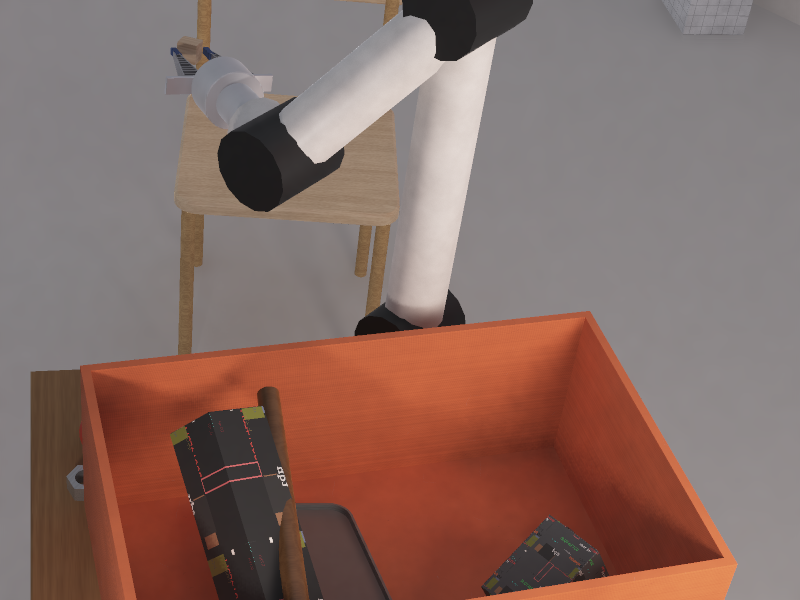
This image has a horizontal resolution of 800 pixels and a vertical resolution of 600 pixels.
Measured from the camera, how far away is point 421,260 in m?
1.76

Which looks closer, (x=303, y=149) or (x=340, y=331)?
(x=303, y=149)

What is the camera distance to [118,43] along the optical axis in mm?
4233

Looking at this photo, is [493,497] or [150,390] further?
[493,497]

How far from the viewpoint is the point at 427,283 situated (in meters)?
1.78

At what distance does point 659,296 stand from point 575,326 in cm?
184.3

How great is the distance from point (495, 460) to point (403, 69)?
562 mm

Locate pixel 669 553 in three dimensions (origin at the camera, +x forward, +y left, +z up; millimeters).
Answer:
(1651, -292, -275)

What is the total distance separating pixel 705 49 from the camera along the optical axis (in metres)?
4.58

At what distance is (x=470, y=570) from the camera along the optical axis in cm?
176.8

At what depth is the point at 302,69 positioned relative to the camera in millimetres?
4233

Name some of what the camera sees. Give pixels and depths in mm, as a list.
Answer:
- cube [190, 49]: 1883 mm

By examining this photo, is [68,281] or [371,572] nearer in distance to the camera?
[371,572]

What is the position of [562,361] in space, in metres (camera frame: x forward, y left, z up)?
(1.845, -0.197, -0.074)

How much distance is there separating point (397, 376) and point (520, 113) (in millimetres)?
2494

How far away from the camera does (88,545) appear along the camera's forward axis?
173.8 cm

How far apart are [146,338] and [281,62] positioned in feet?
4.04

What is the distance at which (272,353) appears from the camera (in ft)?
5.58
